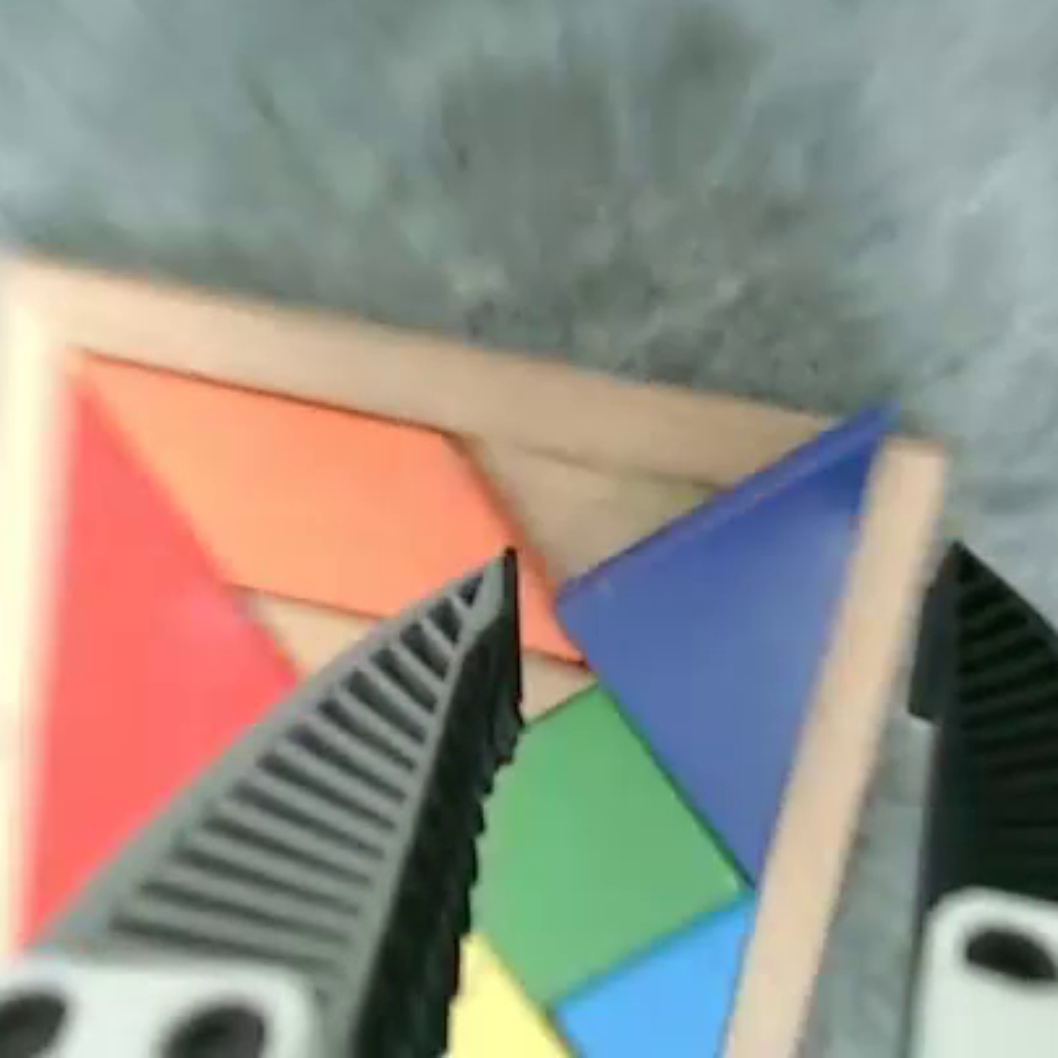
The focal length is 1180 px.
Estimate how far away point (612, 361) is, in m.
0.15
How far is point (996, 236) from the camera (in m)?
0.15
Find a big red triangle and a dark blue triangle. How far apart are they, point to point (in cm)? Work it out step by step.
Big red triangle: pixel (160, 672), depth ≈ 16.4 cm
Dark blue triangle: pixel (698, 625), depth ≈ 14.9 cm
Difference in the image plane ≈ 7.4 cm
Depth difference = 16.4 - 14.9 = 1.5 cm
Distance = √(difference in the image plane² + depth difference²) = √(7.4² + 1.5²) = 7.6 cm
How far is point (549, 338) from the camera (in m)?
0.15
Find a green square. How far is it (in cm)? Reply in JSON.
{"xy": [602, 863], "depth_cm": 16.2}
